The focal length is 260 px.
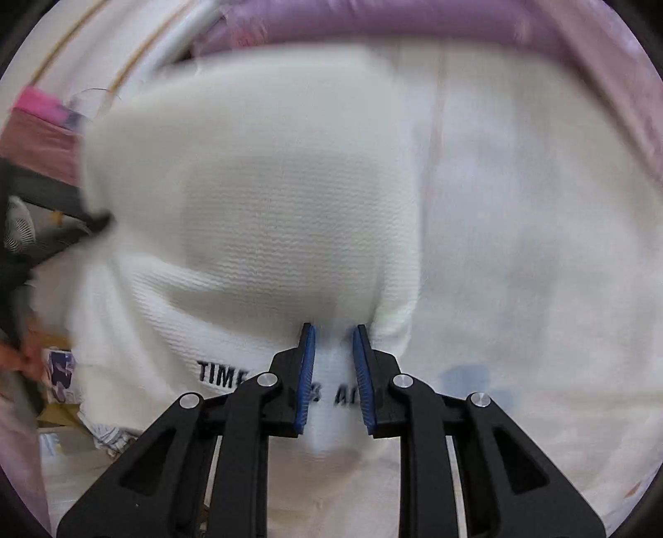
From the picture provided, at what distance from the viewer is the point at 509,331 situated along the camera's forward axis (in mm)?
181

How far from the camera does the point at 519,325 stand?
0.592 ft

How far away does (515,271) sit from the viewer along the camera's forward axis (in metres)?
0.18

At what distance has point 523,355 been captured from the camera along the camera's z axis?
0.18m

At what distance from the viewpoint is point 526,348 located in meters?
0.18

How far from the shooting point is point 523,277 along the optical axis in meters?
0.18

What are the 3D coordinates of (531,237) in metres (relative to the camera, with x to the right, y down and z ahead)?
(0.187, -0.030, 0.185)

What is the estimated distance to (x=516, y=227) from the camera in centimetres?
18.7

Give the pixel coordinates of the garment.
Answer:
(269, 228)

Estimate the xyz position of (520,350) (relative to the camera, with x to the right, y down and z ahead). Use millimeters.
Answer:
(172, 73, 178)

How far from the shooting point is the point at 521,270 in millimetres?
185
